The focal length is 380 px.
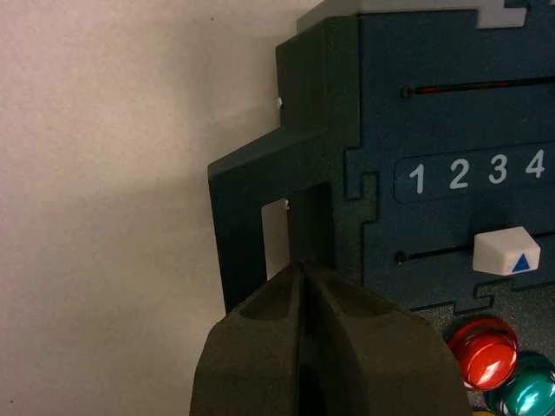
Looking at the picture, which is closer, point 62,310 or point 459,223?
point 459,223

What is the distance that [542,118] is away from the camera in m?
0.111

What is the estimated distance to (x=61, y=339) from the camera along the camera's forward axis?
162 mm

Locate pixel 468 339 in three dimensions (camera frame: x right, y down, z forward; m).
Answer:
(0.067, 0.046, 0.130)

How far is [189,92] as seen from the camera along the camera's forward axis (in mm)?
141

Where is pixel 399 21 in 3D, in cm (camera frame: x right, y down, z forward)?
(3.1, -4.7, 9.4)

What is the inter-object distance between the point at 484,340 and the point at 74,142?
163mm

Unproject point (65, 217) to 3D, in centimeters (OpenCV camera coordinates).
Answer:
(-8.3, 0.4, 14.7)

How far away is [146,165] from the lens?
0.146m

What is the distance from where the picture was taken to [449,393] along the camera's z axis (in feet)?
0.176

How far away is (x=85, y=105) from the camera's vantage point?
0.136 metres

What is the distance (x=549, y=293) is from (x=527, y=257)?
42mm

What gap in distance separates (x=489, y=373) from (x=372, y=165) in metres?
0.091

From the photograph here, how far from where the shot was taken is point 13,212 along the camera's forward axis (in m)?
0.143

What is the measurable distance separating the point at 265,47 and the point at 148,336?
5.27 inches

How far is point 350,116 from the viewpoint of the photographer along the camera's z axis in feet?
0.320

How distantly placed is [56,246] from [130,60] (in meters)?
0.079

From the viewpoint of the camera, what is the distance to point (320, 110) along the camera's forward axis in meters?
0.099

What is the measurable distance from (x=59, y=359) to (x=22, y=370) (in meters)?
0.016

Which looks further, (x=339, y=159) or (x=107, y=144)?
(x=107, y=144)

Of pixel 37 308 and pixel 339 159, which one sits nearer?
pixel 339 159
